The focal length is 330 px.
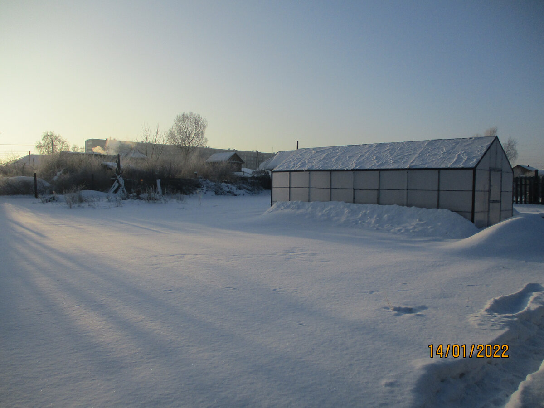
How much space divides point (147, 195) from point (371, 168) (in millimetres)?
15194

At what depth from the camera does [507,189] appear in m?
14.4

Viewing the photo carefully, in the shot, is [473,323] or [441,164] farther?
[441,164]

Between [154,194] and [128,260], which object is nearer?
[128,260]

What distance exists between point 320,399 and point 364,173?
41.1 ft

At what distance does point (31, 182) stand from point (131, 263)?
25.7m

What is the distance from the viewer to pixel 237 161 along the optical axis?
5656 cm

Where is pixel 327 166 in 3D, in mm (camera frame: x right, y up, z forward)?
(2618, 1784, 15664)

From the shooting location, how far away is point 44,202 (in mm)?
22016

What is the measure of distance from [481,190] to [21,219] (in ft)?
62.3

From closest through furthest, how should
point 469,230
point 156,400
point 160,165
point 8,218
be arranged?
point 156,400, point 469,230, point 8,218, point 160,165

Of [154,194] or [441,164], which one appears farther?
[154,194]

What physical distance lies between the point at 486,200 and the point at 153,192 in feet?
64.6

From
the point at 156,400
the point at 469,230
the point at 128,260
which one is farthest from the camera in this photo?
the point at 469,230

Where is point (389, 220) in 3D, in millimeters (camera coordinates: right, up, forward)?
(4383, -602, 12430)

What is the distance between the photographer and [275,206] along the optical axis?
53.8 ft

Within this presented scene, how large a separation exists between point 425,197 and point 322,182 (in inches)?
182

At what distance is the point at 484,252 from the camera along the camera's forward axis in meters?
8.12

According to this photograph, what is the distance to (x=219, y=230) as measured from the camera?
12.0 meters

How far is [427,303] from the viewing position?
4715 millimetres

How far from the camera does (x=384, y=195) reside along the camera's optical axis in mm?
13742

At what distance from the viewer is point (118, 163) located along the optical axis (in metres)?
25.2

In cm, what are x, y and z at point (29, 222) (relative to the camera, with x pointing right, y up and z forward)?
(-991, -77, 1356)
